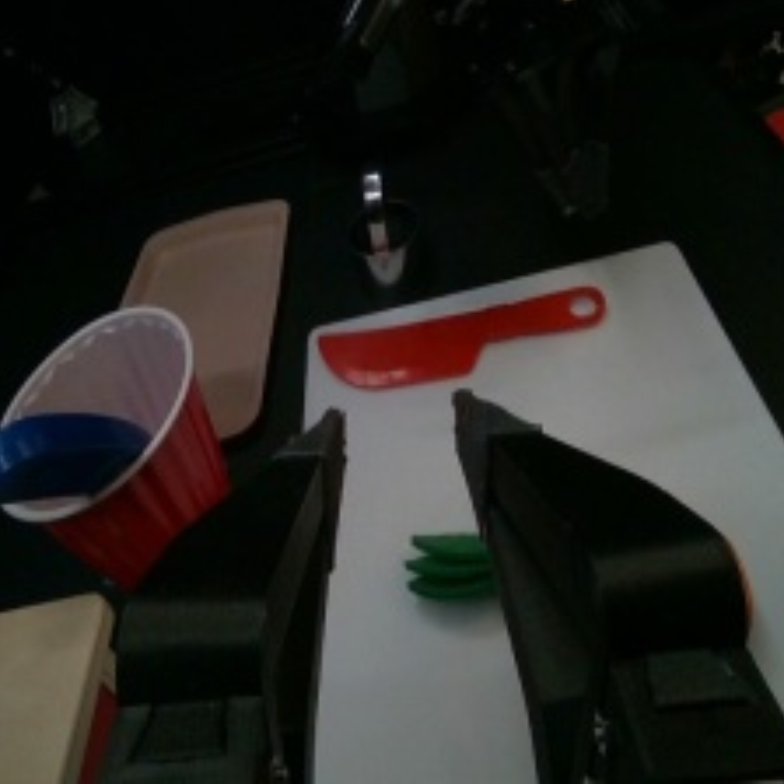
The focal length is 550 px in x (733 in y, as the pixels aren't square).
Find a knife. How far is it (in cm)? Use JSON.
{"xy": [449, 348], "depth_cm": 42.5}
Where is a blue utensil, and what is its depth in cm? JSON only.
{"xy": [43, 456], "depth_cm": 22.3}
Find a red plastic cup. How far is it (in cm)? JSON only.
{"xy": [134, 365], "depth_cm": 37.0}
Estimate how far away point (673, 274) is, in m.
0.416
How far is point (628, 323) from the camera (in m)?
0.399
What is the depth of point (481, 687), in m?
0.285
